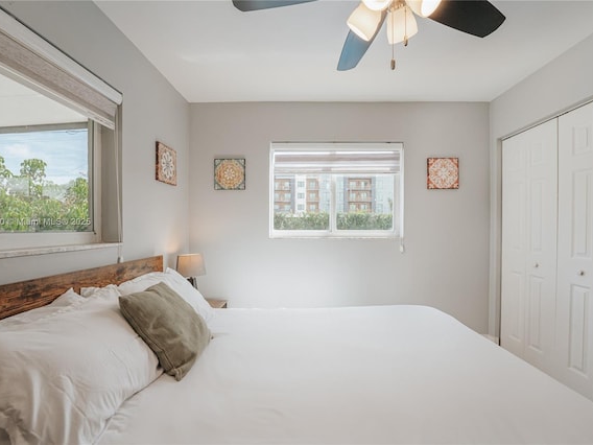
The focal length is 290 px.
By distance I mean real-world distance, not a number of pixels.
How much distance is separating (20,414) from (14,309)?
0.60 metres

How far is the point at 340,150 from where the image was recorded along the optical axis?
3.09m

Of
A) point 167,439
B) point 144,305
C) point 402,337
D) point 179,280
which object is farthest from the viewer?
point 179,280

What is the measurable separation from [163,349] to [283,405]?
538mm

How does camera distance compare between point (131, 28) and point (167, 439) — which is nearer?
point (167, 439)

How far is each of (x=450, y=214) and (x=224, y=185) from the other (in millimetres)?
2364

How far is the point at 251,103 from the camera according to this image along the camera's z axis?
3.03 metres

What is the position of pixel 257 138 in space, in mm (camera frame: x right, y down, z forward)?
(-411, -877, 3049)

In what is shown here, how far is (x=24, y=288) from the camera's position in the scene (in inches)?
45.6

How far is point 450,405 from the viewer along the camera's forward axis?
99 centimetres

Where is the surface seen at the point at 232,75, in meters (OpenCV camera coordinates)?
(-0.55, -1.24, 2.47)

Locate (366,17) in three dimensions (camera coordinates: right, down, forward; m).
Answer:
(0.33, -0.96, 1.38)

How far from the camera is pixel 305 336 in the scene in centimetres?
161

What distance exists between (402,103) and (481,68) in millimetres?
767

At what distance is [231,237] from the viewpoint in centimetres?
305

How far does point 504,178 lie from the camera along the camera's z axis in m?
2.94

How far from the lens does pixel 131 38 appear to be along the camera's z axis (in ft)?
6.40

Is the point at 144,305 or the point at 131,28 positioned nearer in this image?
the point at 144,305

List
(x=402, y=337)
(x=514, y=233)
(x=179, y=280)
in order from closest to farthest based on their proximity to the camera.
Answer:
(x=402, y=337) < (x=179, y=280) < (x=514, y=233)

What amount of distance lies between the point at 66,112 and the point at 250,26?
118 cm

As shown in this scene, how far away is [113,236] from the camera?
1.82 meters

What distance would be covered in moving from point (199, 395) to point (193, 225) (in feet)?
7.31

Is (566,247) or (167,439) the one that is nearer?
(167,439)
